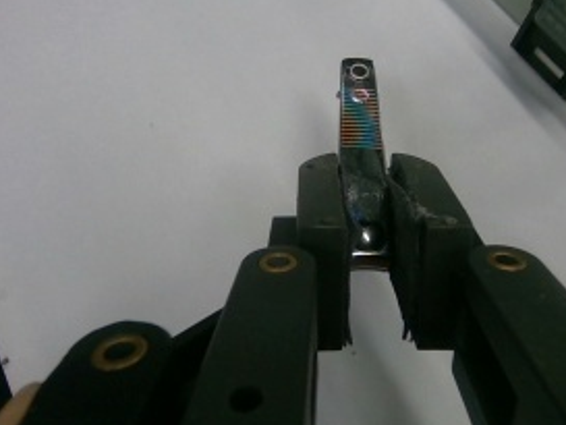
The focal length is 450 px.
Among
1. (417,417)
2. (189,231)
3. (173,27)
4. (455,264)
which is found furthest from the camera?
(173,27)

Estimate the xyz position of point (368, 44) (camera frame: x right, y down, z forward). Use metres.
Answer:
(0.030, -0.059, 0.155)

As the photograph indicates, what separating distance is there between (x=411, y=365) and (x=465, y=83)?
0.092 metres

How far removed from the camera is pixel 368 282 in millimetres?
128

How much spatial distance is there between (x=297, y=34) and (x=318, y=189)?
0.295 feet

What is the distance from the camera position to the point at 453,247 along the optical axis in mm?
75

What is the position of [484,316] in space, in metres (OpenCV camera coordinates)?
(0.030, 0.015, 0.065)

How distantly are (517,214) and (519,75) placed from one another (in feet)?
0.163

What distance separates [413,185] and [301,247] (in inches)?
1.08

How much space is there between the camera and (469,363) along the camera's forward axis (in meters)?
0.071

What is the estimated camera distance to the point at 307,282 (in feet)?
0.230

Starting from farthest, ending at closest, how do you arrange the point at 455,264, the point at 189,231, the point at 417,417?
the point at 189,231 → the point at 417,417 → the point at 455,264

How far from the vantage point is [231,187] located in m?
0.144

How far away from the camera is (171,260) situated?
5.49 inches

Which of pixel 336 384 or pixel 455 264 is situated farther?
pixel 336 384

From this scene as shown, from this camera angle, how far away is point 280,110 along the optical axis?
15.1cm

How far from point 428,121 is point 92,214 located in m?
0.111

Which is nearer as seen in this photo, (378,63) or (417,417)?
(417,417)

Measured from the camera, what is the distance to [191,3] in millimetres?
171

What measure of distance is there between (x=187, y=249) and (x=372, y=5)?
0.108 m

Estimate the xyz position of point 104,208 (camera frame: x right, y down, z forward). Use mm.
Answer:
(-55, -1, 148)

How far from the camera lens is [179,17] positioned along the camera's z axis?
0.556 feet

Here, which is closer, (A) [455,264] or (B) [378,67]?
(A) [455,264]
